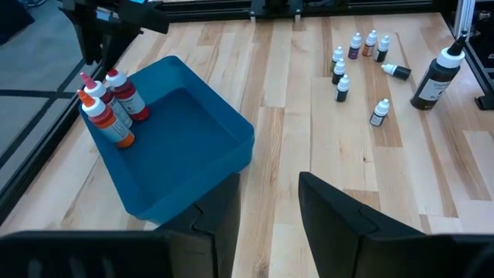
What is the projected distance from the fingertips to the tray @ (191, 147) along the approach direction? About 28.4 centimetres.
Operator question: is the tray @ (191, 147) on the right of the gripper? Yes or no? No.
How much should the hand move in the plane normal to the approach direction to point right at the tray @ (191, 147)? Left: 10.5 centimetres, down: 9.4 centimetres.
